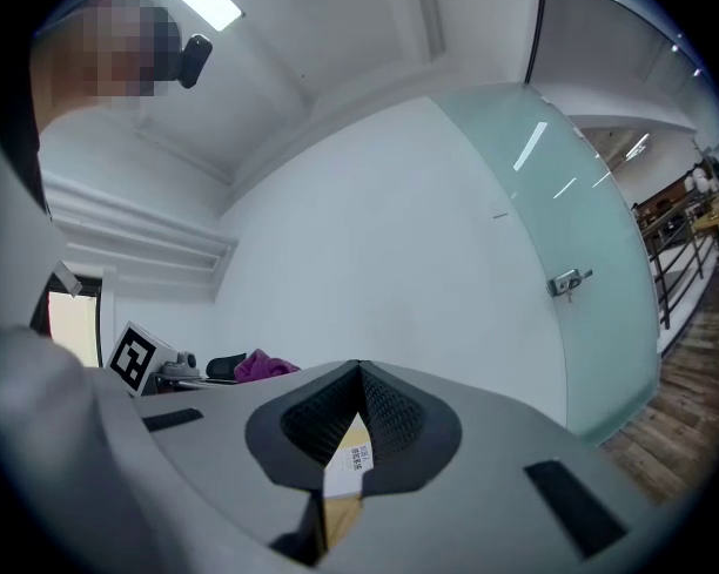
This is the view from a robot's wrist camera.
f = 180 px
| depth at the spot at 333,214 | 1048mm |
| the spot at 345,365 camera range | 101mm |
| lens-to-spot at 202,277 distance | 1476mm |
| more remote of the spot at 313,225 and the spot at 482,284 | the spot at 313,225 |
